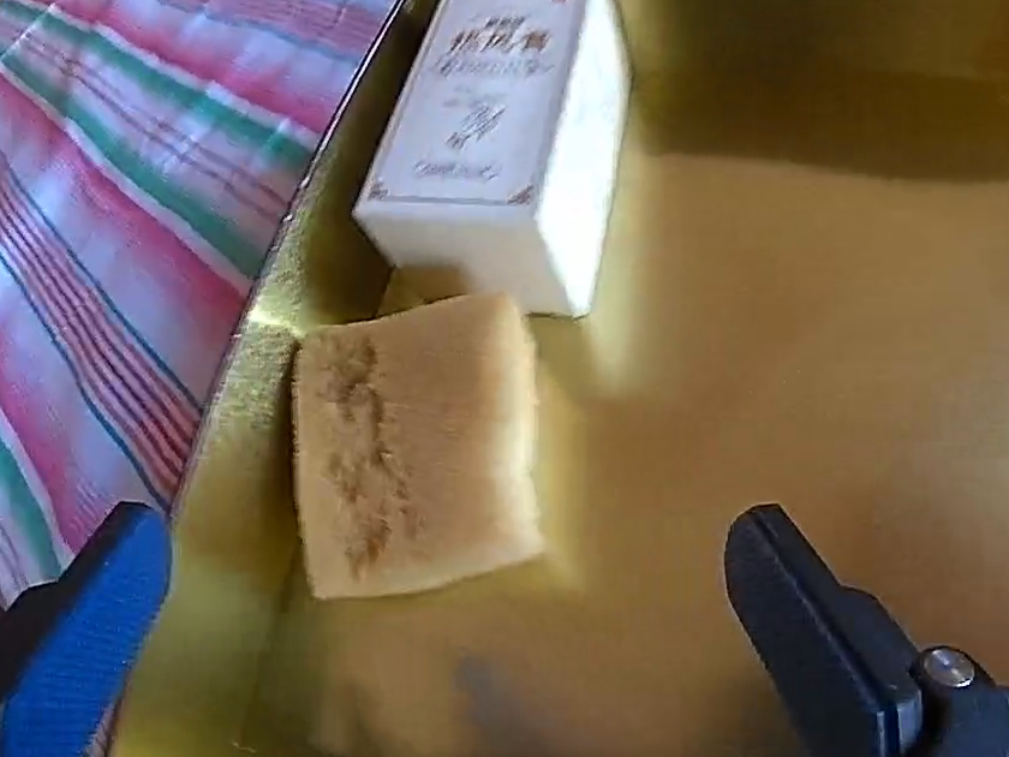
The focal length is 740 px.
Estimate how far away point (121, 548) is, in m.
0.096
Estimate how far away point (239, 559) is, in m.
0.175
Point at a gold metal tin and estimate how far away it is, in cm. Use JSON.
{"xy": [929, 373], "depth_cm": 16.2}
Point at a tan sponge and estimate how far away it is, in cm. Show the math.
Position in the image: (415, 443)
Opposite edges: (410, 309), (421, 592)
Apparent size = sqrt((421 - 410)^2 + (592 - 309)^2) = 283 px
True size ≈ 6.9 cm
Distance = focal length * true size / apparent size = 740 * 6.9 / 283 = 18.0 cm
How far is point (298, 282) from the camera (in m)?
0.195
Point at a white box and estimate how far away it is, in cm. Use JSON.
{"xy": [511, 131], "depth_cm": 18.3}
